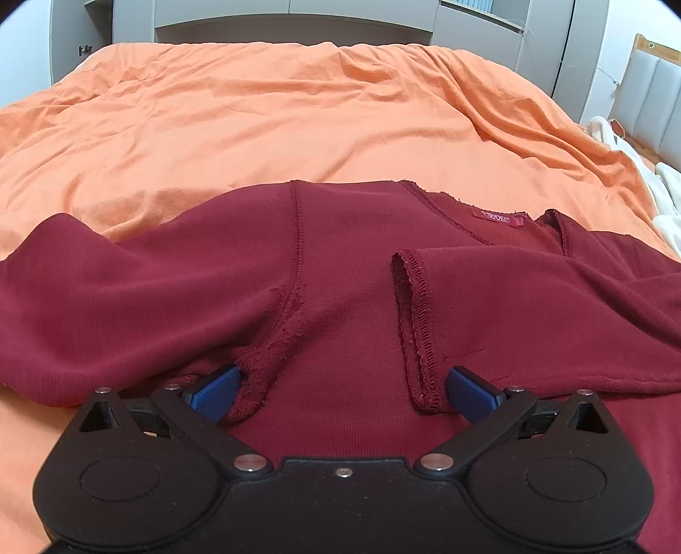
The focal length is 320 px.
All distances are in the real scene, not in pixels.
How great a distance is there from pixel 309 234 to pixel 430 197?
0.116m

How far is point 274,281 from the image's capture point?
162 millimetres

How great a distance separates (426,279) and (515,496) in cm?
12.8

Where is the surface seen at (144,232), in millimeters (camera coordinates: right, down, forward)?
(-139, -42, 186)

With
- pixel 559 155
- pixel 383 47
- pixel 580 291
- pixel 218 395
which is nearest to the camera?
pixel 218 395

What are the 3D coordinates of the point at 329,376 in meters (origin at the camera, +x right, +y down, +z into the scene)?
(-0.007, 0.037, 0.139)

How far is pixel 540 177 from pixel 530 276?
29.1cm

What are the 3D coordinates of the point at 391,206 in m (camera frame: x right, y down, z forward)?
(0.033, -0.062, 0.220)

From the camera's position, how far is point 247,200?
0.658ft

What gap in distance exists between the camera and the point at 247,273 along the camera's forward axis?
0.529ft

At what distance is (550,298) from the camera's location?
170 mm

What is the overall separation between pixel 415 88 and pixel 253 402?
0.620 metres

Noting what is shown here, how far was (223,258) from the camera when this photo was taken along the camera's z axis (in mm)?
169

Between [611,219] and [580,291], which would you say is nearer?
[580,291]

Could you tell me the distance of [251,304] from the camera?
147 mm

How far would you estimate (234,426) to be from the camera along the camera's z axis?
12.4cm

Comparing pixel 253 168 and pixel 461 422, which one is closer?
pixel 461 422

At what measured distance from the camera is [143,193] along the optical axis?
0.195m

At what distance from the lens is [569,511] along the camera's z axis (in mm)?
36

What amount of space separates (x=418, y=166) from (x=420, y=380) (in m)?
0.261

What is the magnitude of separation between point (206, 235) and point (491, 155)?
431mm

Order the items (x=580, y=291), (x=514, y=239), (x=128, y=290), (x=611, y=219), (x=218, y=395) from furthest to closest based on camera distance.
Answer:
(x=611, y=219) → (x=514, y=239) → (x=580, y=291) → (x=128, y=290) → (x=218, y=395)

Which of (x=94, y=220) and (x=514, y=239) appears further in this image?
(x=514, y=239)
